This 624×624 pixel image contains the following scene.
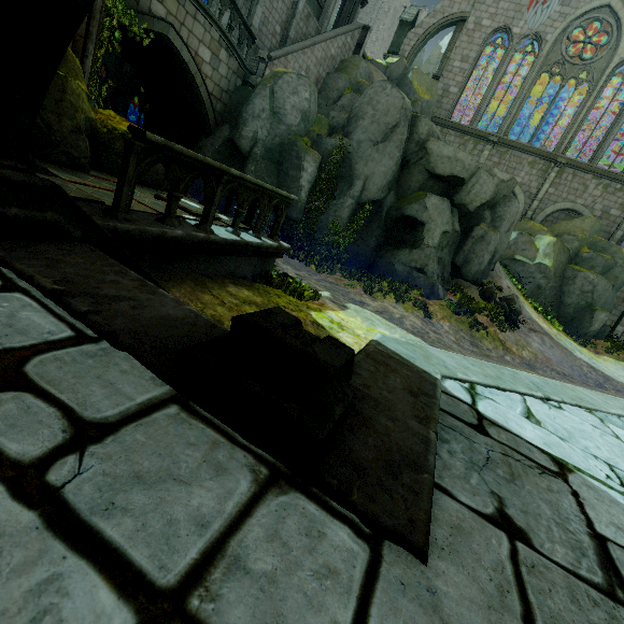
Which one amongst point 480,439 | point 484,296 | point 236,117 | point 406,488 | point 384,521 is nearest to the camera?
point 384,521

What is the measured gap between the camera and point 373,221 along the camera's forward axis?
16.8 meters

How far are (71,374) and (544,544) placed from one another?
218 cm

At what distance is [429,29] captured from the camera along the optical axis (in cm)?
2778

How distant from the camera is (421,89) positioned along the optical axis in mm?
26144

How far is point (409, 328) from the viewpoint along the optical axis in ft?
36.1

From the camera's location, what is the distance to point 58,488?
0.92 metres

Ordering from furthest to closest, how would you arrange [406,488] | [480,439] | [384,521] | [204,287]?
[204,287]
[480,439]
[406,488]
[384,521]

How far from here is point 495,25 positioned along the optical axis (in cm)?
2634

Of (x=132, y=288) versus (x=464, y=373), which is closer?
(x=132, y=288)

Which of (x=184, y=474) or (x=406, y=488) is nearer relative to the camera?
(x=184, y=474)

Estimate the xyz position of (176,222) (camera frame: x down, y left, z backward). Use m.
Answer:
(-1.15, 1.73, -4.40)

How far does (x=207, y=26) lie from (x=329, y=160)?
6.41 m

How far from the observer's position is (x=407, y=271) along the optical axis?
1562 cm

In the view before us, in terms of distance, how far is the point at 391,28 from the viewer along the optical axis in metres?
52.7

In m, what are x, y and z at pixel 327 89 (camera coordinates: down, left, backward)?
(-13.39, -0.93, -21.11)

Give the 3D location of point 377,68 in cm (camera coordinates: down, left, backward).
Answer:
(-1673, -446, -2416)

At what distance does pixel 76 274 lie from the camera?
2.05m

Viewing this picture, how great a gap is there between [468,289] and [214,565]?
62.1 ft

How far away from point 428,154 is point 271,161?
23.1 ft

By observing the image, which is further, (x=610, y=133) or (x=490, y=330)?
(x=610, y=133)

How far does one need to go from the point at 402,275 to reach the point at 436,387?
44.1 feet

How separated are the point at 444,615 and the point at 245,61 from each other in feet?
58.3
